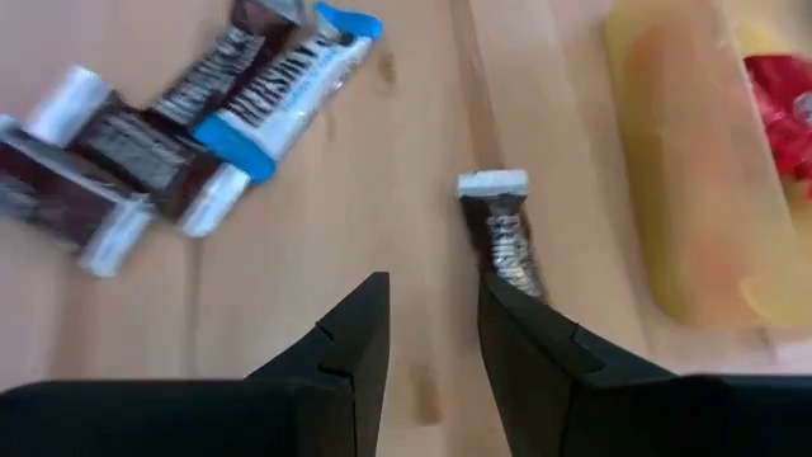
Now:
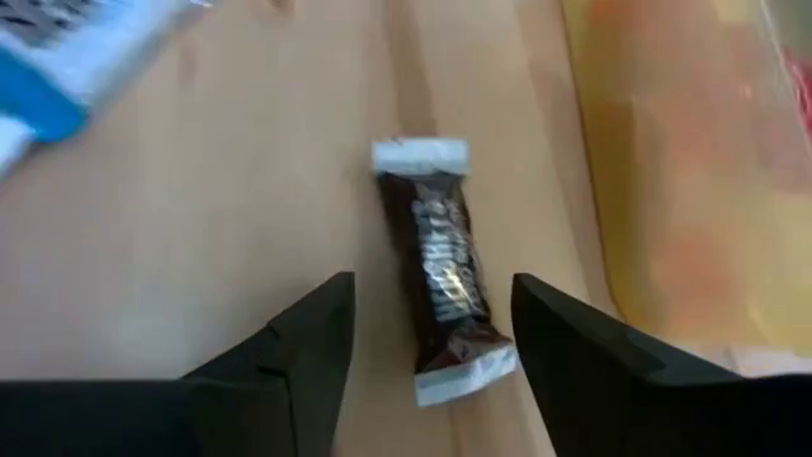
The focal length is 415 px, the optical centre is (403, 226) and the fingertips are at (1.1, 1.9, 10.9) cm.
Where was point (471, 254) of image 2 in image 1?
[531, 253]
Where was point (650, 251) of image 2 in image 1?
[678, 251]
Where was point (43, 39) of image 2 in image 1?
[256, 122]
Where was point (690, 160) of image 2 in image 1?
[705, 180]
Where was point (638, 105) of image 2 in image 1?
[666, 139]
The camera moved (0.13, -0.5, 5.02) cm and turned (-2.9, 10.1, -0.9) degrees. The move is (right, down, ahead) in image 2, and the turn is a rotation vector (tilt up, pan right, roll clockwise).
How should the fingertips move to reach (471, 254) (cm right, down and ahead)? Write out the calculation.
In image 1: (531, 253)
Lens distortion: small
Without the rotation = (531, 253) rotated by (2.9, -10.1, 0.9) degrees = (454, 233)
Shift in y = 233 − 254 = -21 px
Pixels from centre = 233 − 226 = 7 px
Depth = (focal length × move down − pixels from centre × move ahead) ÷ shift = (415 × (-0.5) − 7 × 5.02) ÷ (-21) = (-207.5 − 35.14) ÷ (-21) = -242.64 ÷ (-21) = 11.6 cm
Right of the camera = (x − centre x) × depth ÷ focal length = (471 − 403) × 11.6 ÷ 415 = 1.9 cm
Down from the camera = (y − centre y) × depth ÷ focal length = (254 − 226) × 11.6 ÷ 415 = 0.8 cm
From the fingertips = (right, down, depth) − fingertips = (1.9, 0.8, 11.6) − (1.1, 1.9, 10.9) = (0.8, -1.1, 0.7) cm
Would the fingertips close on that exact spot? maybe
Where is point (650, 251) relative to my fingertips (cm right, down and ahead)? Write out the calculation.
In image 1: (678, 251)
Lens distortion: small
Without the rotation = (678, 251) rotated by (2.9, -10.1, 0.9) degrees = (582, 232)
Shift in x = 582 − 650 = -68 px
Pixels from centre = 582 − 403 = 179 px
Depth = (focal length × move right − pixels from centre × move ahead) ÷ shift = (415 × 0.13 − 179 × 5.02) ÷ (-68) = (53.95 − 898.58) ÷ (-68) = -844.63 ÷ (-68) = 12.4 cm
Right of the camera = (x − centre x) × depth ÷ focal length = (650 − 403) × 12.4 ÷ 415 = 7.4 cm
Down from the camera = (y − centre y) × depth ÷ focal length = (251 − 226) × 12.4 ÷ 415 = 0.7 cm
From the fingertips = (right, down, depth) − fingertips = (7.4, 0.7, 12.4) − (1.1, 1.9, 10.9) = (6.3, -1.2, 1.5) cm
Would the fingertips close on that exact spot? no
